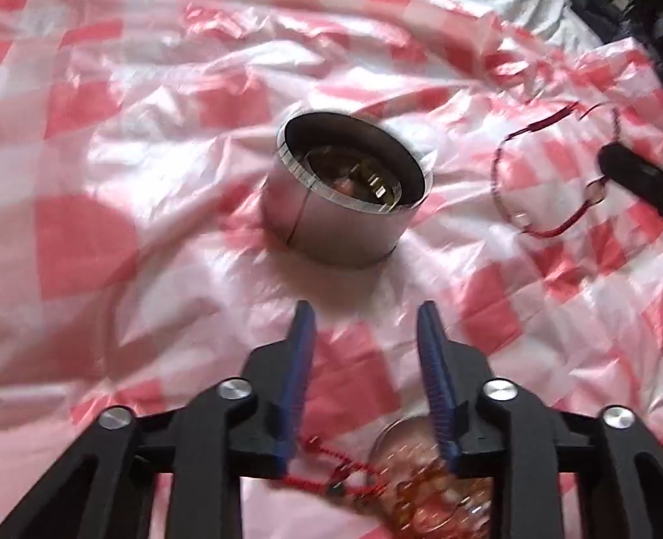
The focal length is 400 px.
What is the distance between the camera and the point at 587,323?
27.8 centimetres

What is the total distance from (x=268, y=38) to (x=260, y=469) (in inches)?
14.04

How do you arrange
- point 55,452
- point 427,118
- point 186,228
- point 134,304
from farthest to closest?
point 427,118 → point 186,228 → point 134,304 → point 55,452

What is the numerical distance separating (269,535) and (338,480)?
46mm

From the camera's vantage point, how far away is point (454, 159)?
329mm

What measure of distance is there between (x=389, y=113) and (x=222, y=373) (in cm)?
27.3

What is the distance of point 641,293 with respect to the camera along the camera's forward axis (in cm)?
32.6

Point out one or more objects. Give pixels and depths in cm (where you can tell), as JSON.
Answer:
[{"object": "red-and-white checked plastic cloth", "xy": [36, 177], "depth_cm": 17.6}, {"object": "thin red string bracelet", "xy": [534, 177]}]

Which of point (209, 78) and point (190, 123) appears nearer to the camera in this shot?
point (190, 123)

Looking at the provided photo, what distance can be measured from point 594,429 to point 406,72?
416 mm

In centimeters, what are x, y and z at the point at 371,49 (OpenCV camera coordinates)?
(4.0, -23.2, 38.1)

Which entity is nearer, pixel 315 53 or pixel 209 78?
pixel 209 78

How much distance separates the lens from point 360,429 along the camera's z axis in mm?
197

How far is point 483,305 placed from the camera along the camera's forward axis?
0.818 ft

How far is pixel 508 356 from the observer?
0.243 meters

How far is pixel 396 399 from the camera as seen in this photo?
0.208 meters

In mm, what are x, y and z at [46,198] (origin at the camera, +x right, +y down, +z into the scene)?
(-152, -31, 173)

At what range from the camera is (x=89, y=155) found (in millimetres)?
196
